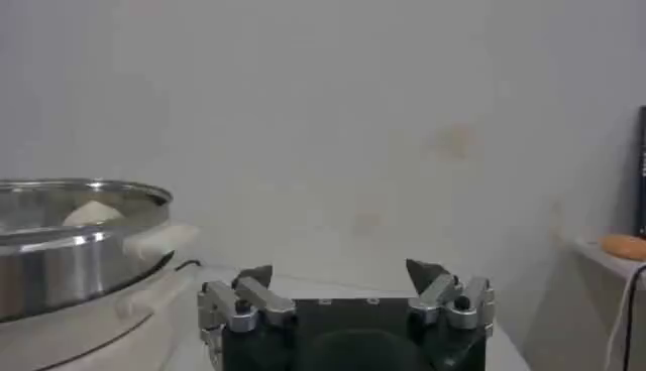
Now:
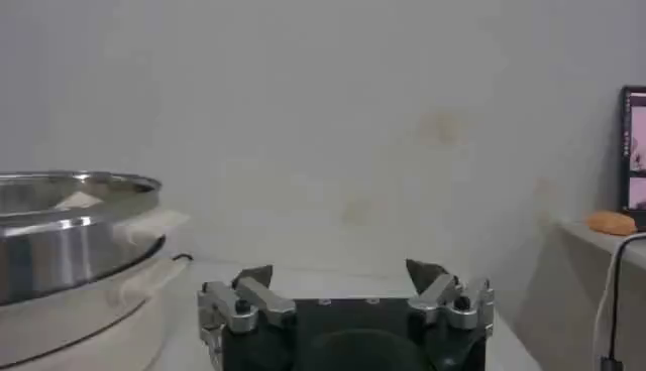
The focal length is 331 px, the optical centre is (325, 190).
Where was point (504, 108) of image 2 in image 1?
[518, 125]
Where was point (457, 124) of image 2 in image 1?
[470, 140]
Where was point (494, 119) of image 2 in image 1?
[507, 136]
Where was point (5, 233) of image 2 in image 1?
[21, 249]
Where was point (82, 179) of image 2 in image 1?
[96, 188]
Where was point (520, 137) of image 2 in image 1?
[534, 155]
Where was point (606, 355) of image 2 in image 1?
out of view
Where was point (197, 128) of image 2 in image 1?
[209, 136]
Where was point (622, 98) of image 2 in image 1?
[640, 118]
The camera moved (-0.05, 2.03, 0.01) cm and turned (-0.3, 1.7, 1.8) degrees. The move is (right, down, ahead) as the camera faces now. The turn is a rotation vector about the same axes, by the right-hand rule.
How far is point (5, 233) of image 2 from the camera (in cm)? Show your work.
Match in image 1: (21, 249)
Lens distortion: small
Corrected for the turn = (21, 249) rotated by (0.3, -1.7, -1.8) degrees = (5, 259)
Parallax in y = 259 - 233 = 26 px
Pixels from centre = 259 - 190 = 69 px
Depth = (focal length × move down - pixels from centre × move ahead) / parallax = (331 × 2.03 - 69 × 0.01) / 26 = (671.93 - 0.69) / 26 = 671.24 / 26 = 25.8 cm
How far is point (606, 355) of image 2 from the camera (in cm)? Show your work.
Match in image 1: out of view, so can't triangulate
Estimated depth ≈ 47.3 cm
